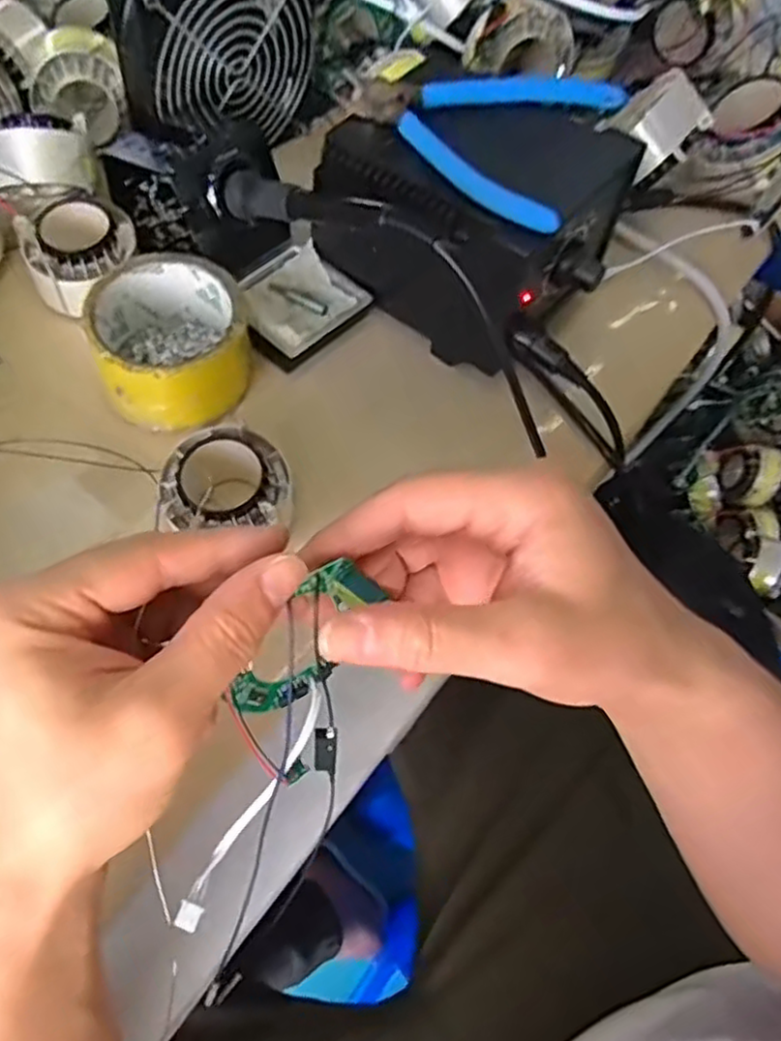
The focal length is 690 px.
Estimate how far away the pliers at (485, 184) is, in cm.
36.5
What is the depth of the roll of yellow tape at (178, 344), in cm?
38.9
